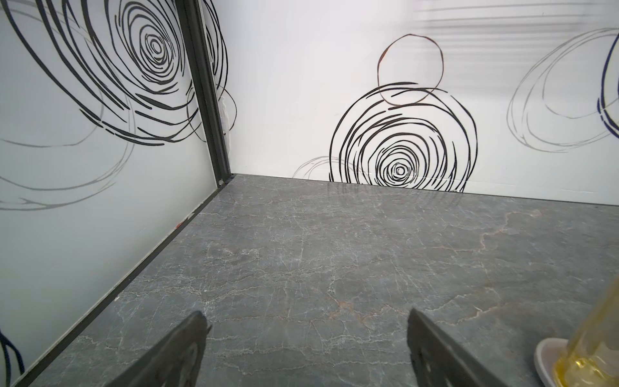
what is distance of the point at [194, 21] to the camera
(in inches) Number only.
16.1
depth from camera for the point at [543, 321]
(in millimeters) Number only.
231
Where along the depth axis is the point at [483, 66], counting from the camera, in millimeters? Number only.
398
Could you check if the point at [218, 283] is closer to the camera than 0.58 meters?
yes
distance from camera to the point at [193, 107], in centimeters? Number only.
45.8
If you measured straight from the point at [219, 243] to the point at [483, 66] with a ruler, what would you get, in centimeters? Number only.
54.5
